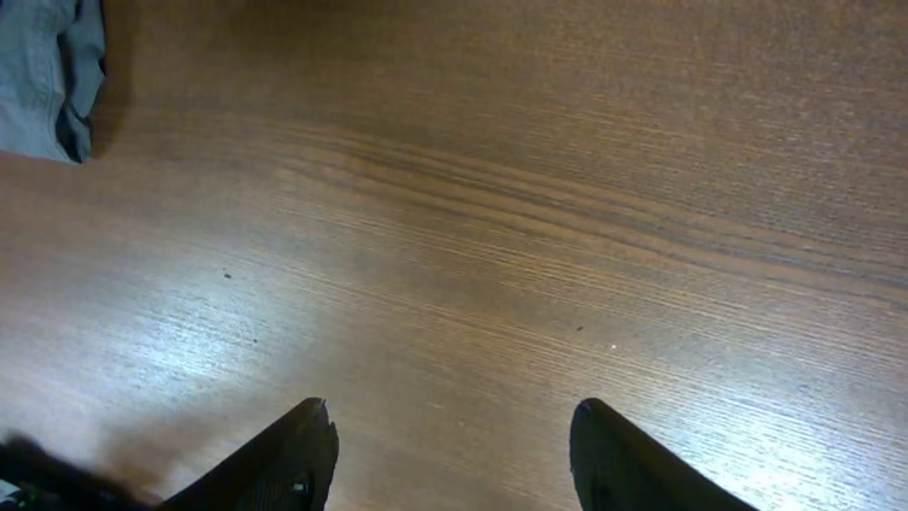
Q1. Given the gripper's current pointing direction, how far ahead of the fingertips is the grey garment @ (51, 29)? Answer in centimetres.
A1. 28.0 cm.

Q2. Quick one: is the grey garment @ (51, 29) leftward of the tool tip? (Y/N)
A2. Y.

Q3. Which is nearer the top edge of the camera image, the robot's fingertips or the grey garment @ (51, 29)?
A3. The grey garment @ (51, 29).

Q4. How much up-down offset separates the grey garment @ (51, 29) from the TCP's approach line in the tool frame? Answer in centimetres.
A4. Up 8.2 cm.

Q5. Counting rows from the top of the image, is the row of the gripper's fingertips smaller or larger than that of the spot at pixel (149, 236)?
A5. Larger.

